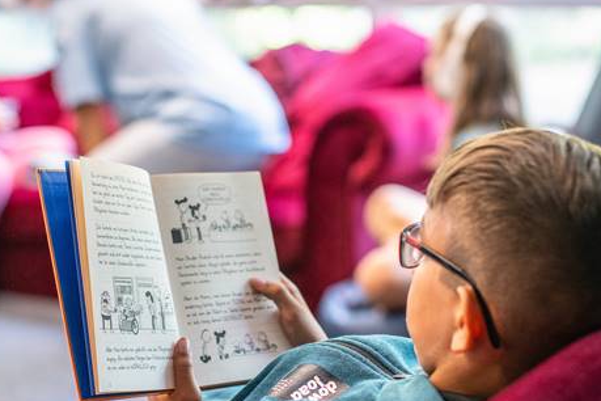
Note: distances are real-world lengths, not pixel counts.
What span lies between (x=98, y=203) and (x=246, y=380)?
28 cm

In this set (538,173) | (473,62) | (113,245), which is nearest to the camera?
(538,173)

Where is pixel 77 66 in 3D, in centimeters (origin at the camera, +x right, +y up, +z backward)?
(-65, 39, -364)

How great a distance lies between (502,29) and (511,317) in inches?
88.8

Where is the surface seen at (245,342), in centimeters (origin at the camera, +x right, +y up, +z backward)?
(-6, -16, -143)

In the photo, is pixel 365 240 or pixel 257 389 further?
pixel 365 240

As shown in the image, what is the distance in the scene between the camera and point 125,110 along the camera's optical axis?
145 inches

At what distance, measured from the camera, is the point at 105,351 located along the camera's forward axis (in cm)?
125

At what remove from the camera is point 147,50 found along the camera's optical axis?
3.57 metres

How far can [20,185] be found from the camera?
4612mm

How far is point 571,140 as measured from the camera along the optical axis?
1.09 meters

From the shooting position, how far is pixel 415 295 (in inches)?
45.5

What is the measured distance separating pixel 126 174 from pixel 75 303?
16cm

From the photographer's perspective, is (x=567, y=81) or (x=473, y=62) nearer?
(x=473, y=62)

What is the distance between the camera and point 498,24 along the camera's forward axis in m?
3.24

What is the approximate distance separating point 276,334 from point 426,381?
1.16ft

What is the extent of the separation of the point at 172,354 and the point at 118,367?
0.31ft

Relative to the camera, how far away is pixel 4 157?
466 centimetres

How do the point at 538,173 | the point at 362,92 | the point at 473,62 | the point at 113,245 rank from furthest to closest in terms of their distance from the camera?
the point at 362,92, the point at 473,62, the point at 113,245, the point at 538,173

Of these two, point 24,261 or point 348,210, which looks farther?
point 24,261

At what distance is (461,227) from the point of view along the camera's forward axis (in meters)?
1.09

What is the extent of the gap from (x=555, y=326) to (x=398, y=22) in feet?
11.2

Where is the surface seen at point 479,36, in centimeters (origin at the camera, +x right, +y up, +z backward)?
(46, 42, -324)
